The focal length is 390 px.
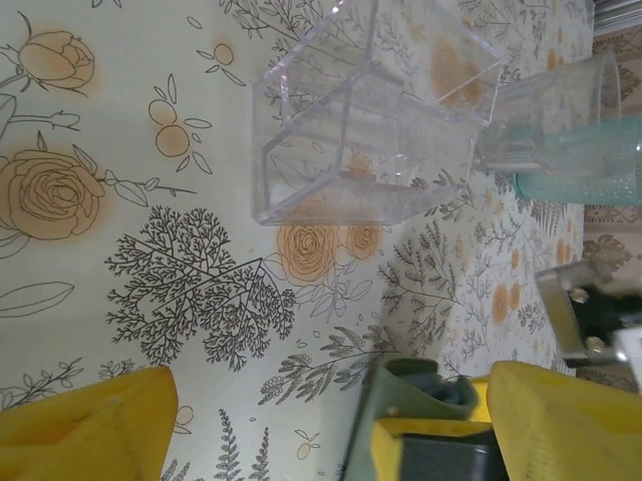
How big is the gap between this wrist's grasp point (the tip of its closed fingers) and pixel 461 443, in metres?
0.08

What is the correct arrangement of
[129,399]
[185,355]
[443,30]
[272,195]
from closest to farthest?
[129,399]
[185,355]
[272,195]
[443,30]

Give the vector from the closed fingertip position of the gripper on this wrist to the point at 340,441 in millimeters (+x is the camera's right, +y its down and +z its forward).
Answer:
(7, 75, 119)

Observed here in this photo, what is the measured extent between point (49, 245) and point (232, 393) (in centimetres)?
8.9

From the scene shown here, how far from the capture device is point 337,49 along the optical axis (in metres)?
0.20

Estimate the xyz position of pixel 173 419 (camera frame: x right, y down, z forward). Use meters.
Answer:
(-0.037, 0.043, 0.094)

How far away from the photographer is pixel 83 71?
0.390 feet

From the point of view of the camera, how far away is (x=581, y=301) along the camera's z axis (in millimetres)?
151

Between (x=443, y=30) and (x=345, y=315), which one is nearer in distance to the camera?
(x=345, y=315)

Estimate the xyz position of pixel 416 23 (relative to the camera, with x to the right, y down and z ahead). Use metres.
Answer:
(0.057, -0.135, 0.240)

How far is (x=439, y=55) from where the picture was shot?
266mm

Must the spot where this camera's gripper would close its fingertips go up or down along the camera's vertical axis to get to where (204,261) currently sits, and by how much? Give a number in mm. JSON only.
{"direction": "up", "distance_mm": 27}

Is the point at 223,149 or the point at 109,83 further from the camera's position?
the point at 223,149

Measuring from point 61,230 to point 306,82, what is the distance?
12.0 cm

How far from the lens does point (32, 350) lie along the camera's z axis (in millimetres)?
112

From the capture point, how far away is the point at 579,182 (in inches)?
13.24

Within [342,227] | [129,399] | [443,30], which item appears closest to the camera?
[129,399]

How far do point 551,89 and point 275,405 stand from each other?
0.883ft

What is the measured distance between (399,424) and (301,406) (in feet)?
0.16

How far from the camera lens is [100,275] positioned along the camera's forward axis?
0.12m

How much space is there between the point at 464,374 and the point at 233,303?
0.24 meters

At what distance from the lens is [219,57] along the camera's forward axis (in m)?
0.15

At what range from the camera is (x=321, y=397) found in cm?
20.1

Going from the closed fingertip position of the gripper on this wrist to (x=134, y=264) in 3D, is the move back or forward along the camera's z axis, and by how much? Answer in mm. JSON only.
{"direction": "forward", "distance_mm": 39}

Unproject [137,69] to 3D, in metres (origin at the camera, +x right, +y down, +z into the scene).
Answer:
(-0.063, -0.058, 0.130)

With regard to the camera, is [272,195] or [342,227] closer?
[272,195]

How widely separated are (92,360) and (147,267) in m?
0.03
